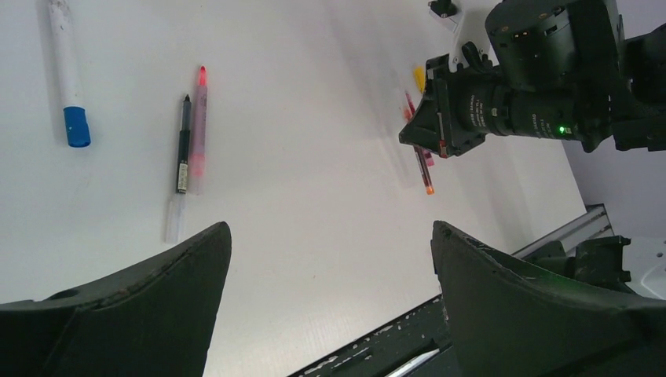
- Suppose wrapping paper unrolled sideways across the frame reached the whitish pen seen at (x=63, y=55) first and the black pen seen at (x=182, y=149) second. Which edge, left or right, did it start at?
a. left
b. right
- a.
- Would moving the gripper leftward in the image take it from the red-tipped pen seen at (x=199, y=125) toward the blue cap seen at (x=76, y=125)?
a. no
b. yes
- b.
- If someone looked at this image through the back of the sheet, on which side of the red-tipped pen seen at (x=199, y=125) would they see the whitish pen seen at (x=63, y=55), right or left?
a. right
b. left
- a.
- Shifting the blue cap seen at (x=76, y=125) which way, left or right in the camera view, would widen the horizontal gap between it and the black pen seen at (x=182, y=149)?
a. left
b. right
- a.
